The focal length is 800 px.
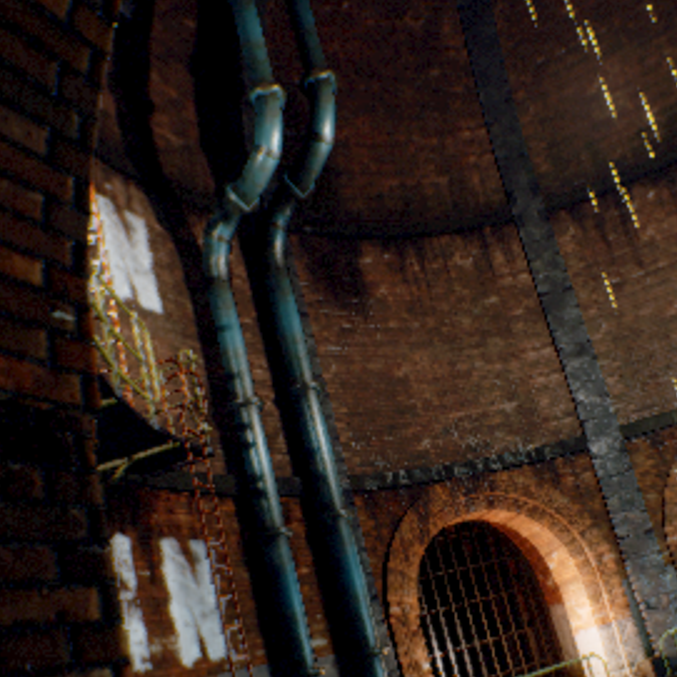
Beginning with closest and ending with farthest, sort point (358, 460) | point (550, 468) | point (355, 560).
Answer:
point (355, 560) < point (358, 460) < point (550, 468)

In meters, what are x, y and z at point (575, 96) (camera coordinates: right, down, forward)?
(4.98, -4.92, 16.90)

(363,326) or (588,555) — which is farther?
(363,326)

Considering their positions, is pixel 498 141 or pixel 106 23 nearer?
pixel 106 23

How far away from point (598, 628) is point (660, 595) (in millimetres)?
1267

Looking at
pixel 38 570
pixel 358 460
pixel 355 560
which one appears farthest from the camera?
pixel 358 460

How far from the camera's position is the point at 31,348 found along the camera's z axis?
199cm

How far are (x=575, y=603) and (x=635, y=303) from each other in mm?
5971

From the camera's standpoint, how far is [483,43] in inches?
675

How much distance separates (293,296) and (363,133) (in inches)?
183

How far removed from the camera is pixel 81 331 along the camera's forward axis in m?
2.15

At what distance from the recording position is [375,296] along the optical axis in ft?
50.7

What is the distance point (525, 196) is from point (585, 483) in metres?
6.04

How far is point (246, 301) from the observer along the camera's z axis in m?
13.9

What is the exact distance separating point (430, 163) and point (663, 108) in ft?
15.7

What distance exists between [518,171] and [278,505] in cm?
911

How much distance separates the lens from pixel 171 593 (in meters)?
9.87

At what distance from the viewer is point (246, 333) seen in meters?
13.5

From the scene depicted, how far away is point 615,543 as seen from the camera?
1382 centimetres

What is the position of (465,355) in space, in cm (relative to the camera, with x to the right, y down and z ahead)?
(250, 38, 1533)

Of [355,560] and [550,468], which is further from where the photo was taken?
[550,468]

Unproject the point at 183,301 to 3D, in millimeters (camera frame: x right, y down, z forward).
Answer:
(-2258, -475, 12830)

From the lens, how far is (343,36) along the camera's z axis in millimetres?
16906
